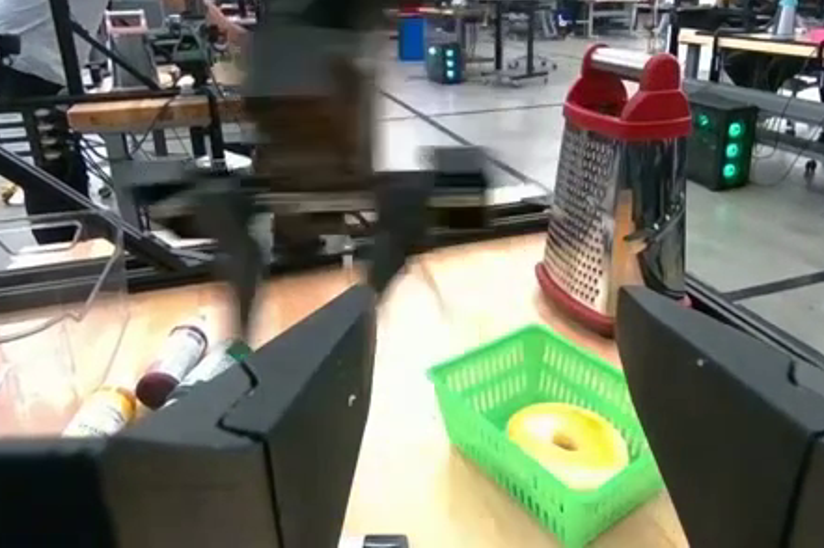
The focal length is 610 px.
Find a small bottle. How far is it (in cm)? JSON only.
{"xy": [185, 343], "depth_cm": 51.2}
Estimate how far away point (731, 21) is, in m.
3.595
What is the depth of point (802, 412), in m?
0.061
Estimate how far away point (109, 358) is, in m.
0.548
